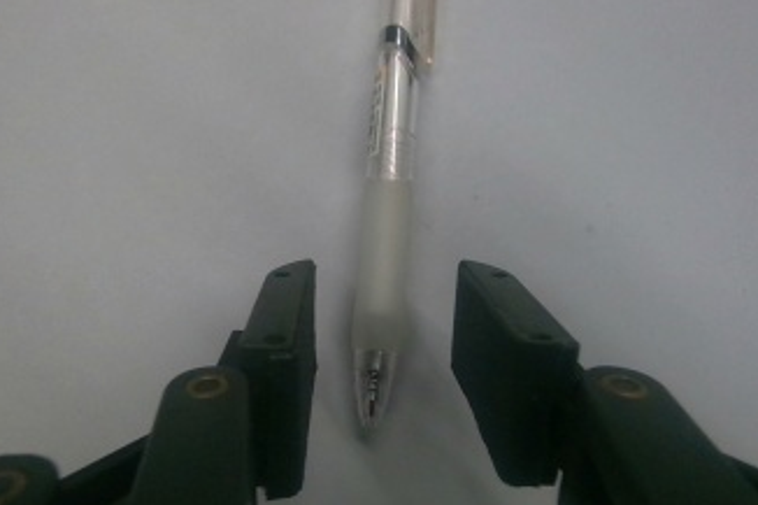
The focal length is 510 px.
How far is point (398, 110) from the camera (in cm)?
12.4
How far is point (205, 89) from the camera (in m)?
0.132
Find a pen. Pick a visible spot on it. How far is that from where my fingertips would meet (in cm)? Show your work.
Where the fingertips would meet: at (372, 299), depth ≈ 11.2 cm
Pen: at (405, 36), depth ≈ 12.9 cm
Forward = object depth - fingertip depth = 12.9 - 11.2 = 1.7 cm
Right of the fingertips ≈ 1.0 cm
Down from the fingertips ≈ -6.6 cm
Total distance = √(forward² + right² + down²) = √(1.7² + 1.0² + (-6.6)²) = 6.9 cm
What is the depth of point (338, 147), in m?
0.130
